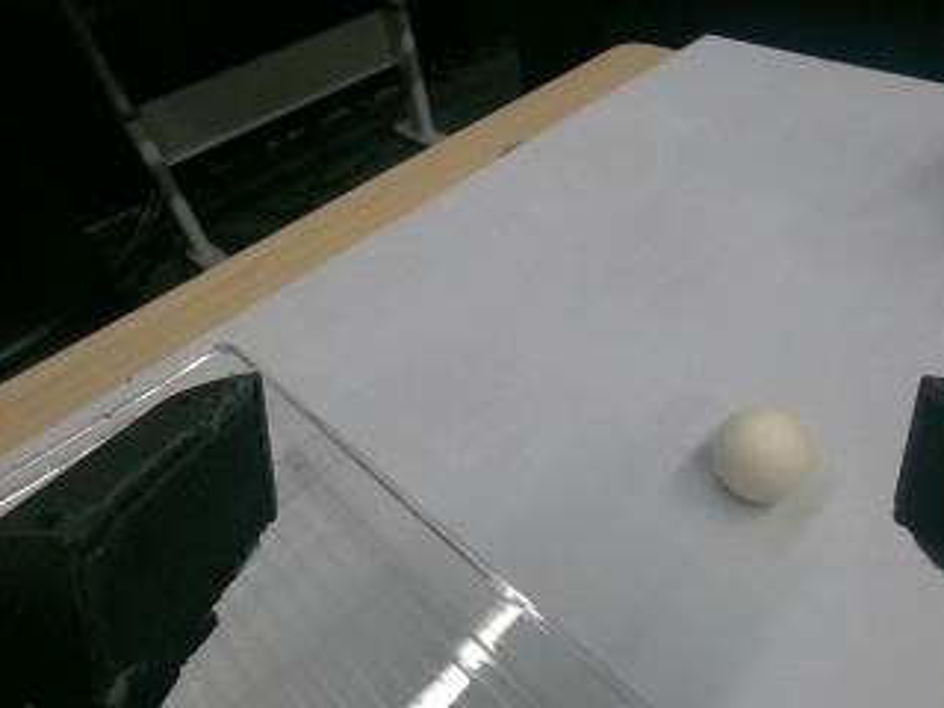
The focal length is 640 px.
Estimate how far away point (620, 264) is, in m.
0.407
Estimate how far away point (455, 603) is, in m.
0.266
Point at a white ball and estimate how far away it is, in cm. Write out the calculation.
Pixel: (759, 449)
Edge pixels: (727, 419), (796, 488)
Span in pixels = sqrt((796 - 727)^2 + (488 - 419)^2) = 98 px
True span: about 3.8 cm
Distance from the camera = focal length * true span / span in pixels = 640 * 3.8 / 98 = 24.8 cm
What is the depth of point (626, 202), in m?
0.453
